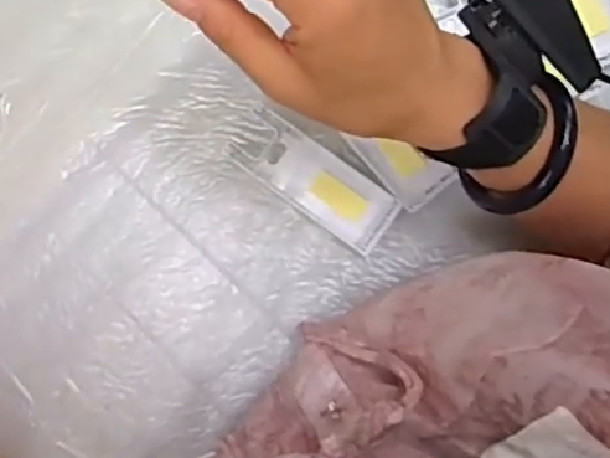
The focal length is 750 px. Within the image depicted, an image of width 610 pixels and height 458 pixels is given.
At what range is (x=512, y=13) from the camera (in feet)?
1.033

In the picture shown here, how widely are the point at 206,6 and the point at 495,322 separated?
0.181m

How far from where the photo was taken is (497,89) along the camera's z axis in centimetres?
30.9

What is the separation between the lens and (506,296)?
335 mm

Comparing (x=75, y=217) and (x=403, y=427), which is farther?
(x=75, y=217)

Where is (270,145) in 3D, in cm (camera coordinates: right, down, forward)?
(-2.1, -5.1, 44.9)

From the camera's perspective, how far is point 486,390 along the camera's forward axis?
320 millimetres

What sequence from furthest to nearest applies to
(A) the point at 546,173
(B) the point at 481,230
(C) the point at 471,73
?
1. (B) the point at 481,230
2. (A) the point at 546,173
3. (C) the point at 471,73

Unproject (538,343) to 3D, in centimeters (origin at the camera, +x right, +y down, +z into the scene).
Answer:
(9.2, 4.4, 31.1)

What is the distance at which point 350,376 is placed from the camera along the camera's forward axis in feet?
1.240

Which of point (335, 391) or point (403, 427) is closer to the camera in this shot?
point (403, 427)

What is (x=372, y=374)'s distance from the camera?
36.8 centimetres

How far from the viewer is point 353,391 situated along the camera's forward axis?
371mm

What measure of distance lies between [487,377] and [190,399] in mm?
195

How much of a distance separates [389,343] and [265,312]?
0.103 metres

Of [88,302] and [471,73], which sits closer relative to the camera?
[471,73]

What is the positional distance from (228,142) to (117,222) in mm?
83

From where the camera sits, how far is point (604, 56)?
18.20 inches

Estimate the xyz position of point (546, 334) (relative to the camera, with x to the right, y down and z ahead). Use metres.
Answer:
(0.095, 0.041, 0.311)

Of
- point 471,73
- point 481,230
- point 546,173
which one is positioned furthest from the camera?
point 481,230

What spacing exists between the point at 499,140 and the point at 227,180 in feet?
0.607

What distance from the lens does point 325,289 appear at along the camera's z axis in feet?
1.481

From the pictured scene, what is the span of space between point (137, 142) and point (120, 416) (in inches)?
6.32
